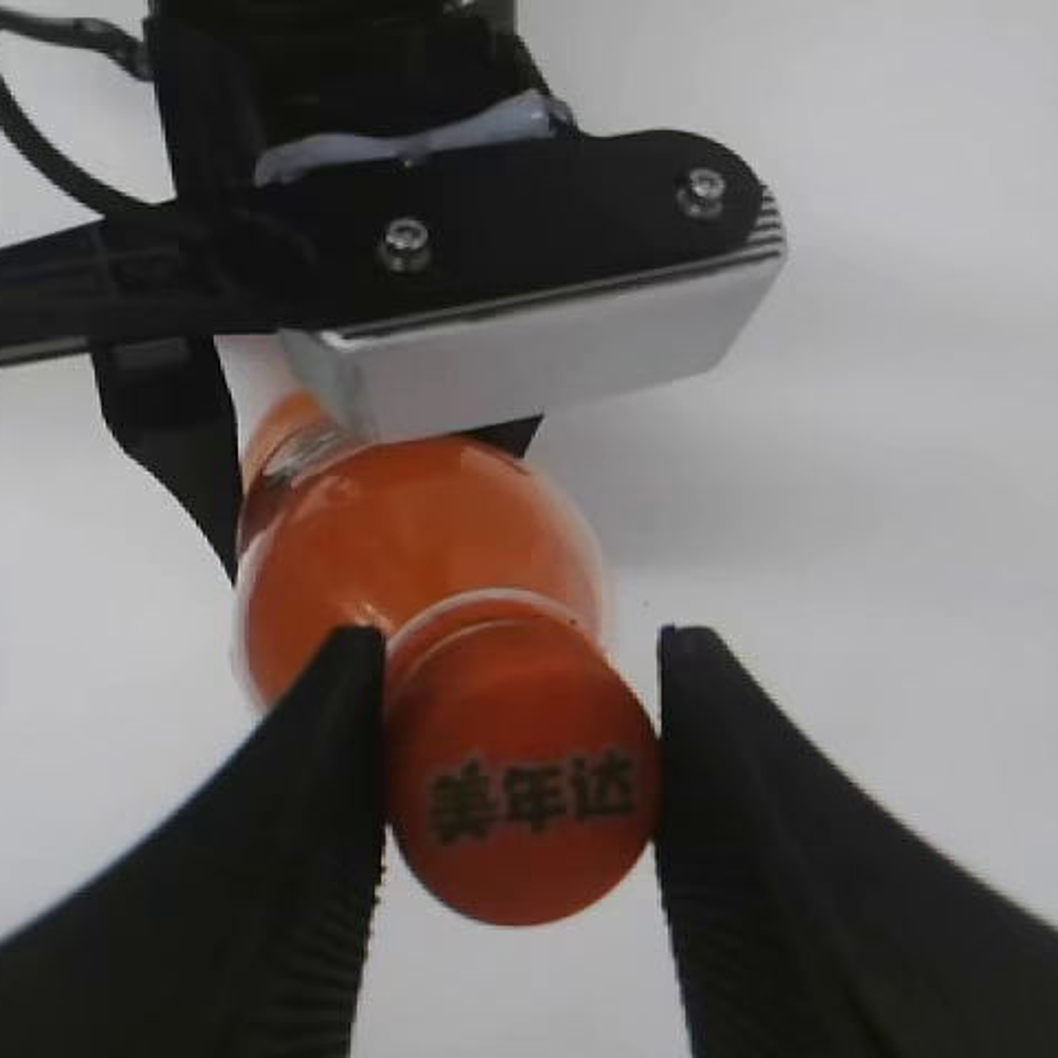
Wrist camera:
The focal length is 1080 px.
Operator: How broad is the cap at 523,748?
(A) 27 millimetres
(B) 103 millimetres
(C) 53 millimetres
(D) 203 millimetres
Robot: A
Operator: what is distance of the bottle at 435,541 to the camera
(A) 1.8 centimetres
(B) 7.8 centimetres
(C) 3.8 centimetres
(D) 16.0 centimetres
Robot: D
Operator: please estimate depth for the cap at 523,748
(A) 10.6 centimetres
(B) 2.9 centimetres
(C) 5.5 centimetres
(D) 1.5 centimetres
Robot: A
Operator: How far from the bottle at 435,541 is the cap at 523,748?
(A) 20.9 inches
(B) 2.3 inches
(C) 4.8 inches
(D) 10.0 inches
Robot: B
